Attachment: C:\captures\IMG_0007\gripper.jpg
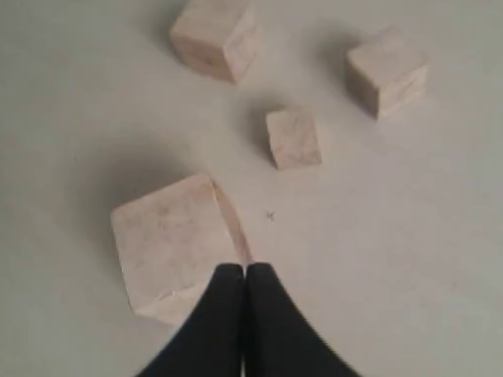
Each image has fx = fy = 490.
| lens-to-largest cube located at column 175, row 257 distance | 33 centimeters |
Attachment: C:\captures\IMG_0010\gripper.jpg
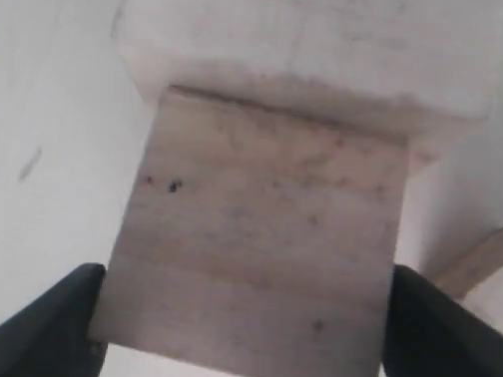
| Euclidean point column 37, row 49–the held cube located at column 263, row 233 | 13 centimeters |
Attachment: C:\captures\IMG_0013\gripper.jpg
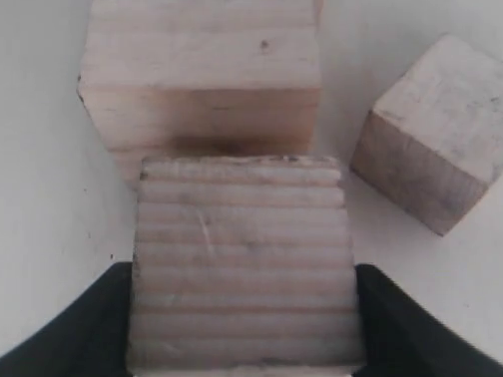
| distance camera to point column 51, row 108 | 19 centimeters |
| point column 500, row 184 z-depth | 17 centimeters |
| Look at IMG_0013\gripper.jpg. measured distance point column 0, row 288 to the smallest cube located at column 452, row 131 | 15 centimeters |
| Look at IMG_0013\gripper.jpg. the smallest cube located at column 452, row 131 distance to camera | 13 centimeters |
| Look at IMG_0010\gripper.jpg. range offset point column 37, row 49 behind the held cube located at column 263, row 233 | 8 centimeters |
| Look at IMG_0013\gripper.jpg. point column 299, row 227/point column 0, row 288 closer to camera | point column 299, row 227 |
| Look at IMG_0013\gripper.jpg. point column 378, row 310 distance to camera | 9 centimeters |
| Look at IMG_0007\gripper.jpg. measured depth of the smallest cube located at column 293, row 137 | 40 centimeters |
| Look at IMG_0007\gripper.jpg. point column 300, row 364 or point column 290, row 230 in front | point column 300, row 364 |
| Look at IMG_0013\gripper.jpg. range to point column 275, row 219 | 10 centimeters |
